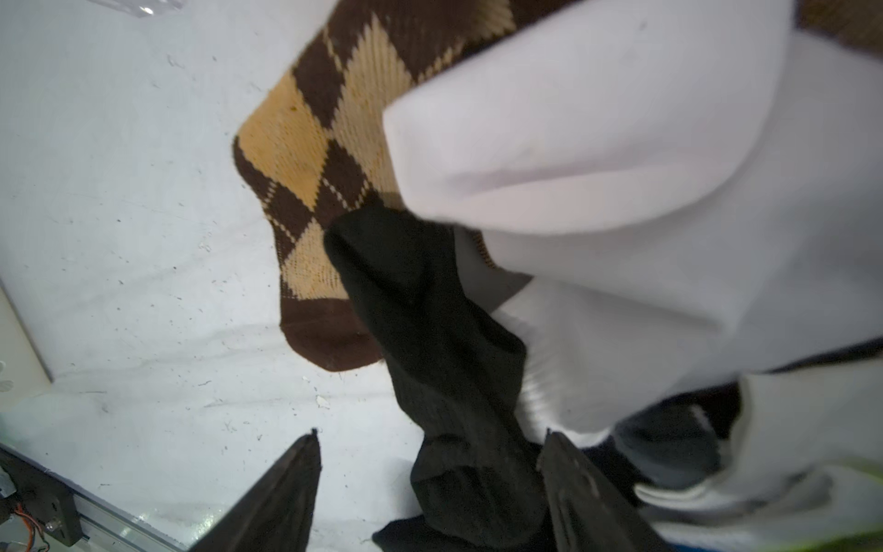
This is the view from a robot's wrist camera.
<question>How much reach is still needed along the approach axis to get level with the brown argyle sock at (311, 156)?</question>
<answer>Something like 45 millimeters.</answer>
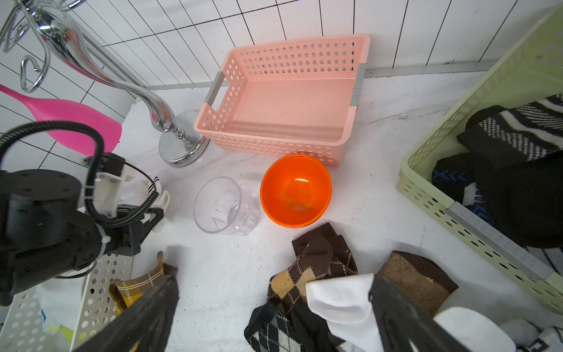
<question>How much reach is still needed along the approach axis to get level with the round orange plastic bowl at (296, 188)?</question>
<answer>Something like 235 millimeters.</answer>
